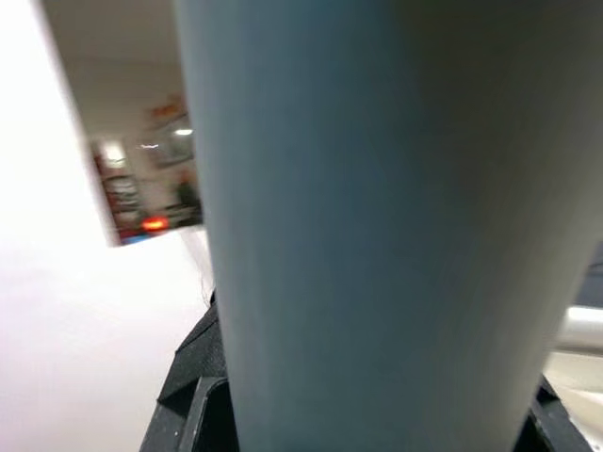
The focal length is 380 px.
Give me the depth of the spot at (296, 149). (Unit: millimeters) ~51mm
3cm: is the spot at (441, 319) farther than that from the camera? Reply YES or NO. YES
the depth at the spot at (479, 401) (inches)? ~2.4in
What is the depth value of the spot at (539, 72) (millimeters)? ~49mm
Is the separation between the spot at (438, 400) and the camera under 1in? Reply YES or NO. NO
